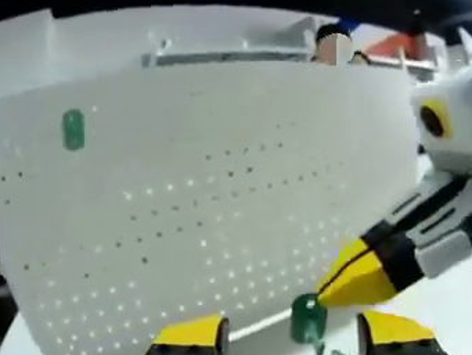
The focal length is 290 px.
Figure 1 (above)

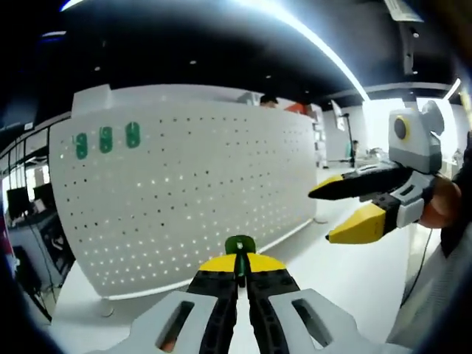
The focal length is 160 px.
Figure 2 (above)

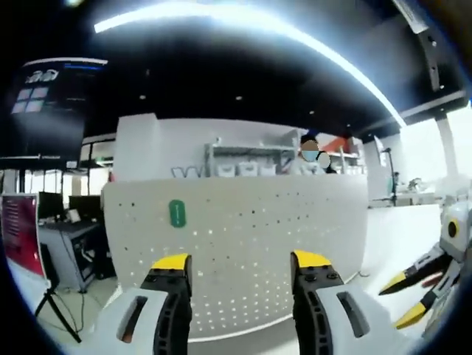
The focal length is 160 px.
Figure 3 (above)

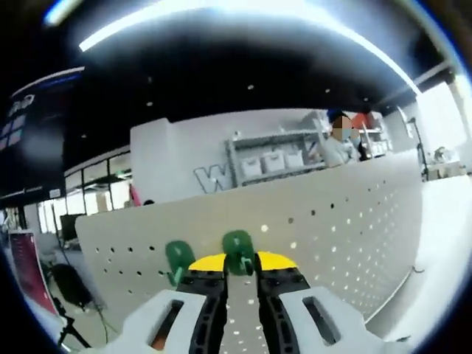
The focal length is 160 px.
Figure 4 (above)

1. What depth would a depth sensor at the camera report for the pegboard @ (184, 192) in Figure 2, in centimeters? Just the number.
27.1
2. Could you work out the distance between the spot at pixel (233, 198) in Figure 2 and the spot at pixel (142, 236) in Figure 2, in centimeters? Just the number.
19.9
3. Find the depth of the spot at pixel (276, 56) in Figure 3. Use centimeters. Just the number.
163.3
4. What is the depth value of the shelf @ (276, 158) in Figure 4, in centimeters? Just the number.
212.7
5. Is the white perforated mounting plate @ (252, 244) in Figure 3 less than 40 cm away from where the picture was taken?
yes
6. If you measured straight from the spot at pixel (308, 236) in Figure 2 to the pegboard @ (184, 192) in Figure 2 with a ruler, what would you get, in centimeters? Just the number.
37.1
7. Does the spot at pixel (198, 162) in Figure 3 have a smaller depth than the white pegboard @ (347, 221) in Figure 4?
no
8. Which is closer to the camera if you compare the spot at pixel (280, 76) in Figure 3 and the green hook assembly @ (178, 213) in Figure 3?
green hook assembly @ (178, 213) in Figure 3
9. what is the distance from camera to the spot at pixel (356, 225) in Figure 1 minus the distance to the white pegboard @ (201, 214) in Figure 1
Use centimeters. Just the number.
9.7
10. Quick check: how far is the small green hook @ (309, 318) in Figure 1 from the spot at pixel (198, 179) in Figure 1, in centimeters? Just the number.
22.5
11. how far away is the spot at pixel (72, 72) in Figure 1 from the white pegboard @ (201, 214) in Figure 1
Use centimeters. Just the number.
273.8
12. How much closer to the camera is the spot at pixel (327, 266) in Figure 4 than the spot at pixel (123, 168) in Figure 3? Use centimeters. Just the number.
199.4
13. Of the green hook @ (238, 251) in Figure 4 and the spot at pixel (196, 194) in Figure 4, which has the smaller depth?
green hook @ (238, 251) in Figure 4
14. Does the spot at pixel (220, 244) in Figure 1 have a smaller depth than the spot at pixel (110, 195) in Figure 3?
no
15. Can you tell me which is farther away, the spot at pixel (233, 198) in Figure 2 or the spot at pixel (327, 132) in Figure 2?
spot at pixel (327, 132) in Figure 2
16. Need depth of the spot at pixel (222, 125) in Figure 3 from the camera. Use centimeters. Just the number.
286.8
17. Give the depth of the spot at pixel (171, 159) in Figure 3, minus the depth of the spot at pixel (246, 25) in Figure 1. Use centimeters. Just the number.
-39.4
